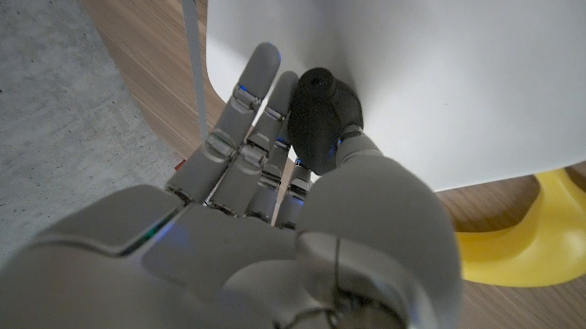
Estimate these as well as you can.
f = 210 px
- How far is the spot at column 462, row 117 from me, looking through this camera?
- 11.9 cm
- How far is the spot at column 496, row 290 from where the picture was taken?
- 22.2 cm
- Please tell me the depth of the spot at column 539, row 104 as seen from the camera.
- 9.8 cm
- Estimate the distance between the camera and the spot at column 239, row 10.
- 16.1 cm
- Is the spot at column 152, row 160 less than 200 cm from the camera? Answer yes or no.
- yes
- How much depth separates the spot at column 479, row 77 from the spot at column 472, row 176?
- 2.9 cm
